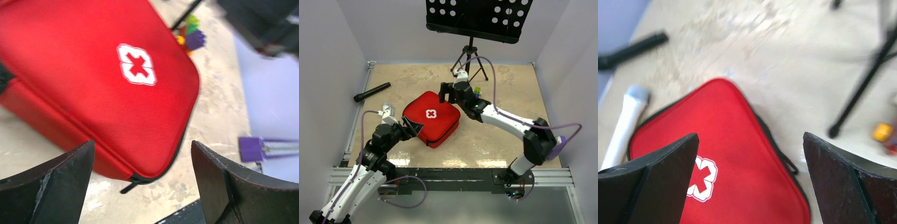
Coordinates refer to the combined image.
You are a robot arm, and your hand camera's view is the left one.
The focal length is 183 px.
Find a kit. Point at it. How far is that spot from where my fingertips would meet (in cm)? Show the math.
Where the fingertips would meet: at (142, 143), depth ≈ 14.8 cm
Kit: at (93, 70), depth ≈ 19.8 cm
Forward = object depth − fingertip depth = 19.8 − 14.8 = 5.0 cm
Right of the fingertips ≈ -5.6 cm
Down from the fingertips ≈ -7.2 cm
Distance = √(forward² + right² + down²) = √(5.0² + (-5.6)² + (-7.2)²) = 10.4 cm
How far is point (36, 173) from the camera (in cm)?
8.2
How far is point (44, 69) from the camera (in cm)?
16.8
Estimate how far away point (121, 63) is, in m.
0.223
